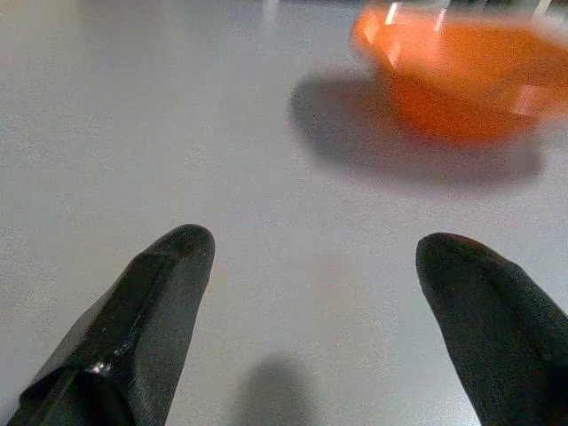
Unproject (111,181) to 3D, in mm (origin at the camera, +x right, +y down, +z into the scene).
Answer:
(-91, -16, 187)

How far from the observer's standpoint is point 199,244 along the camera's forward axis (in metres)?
0.09

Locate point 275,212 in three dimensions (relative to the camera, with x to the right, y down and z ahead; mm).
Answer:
(-6, 0, 181)

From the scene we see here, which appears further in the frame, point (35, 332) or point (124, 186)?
point (124, 186)

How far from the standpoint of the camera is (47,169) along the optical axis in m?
0.19

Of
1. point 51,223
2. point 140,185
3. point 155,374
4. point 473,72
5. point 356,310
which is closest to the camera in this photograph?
point 155,374

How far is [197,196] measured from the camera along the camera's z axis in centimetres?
18.5

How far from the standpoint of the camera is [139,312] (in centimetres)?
6.3

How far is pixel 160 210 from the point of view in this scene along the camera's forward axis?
6.84 inches

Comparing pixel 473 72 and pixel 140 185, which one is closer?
pixel 140 185

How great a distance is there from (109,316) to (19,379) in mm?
77

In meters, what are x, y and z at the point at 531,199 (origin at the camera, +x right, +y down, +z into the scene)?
(0.144, -0.008, 0.213)

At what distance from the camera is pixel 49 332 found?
12.2 centimetres

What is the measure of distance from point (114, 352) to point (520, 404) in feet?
0.23

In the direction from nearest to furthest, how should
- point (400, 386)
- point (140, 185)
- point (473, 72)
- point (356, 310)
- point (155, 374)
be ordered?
point (155, 374) < point (400, 386) < point (356, 310) < point (140, 185) < point (473, 72)

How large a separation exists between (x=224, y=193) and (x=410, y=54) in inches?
8.76

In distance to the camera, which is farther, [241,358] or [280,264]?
[280,264]

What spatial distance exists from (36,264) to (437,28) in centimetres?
33.9

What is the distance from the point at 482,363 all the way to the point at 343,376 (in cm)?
5.6

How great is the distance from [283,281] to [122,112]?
17.7 centimetres

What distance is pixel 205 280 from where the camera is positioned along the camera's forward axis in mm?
98

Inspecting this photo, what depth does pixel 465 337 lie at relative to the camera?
80 millimetres

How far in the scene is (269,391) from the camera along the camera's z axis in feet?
0.38
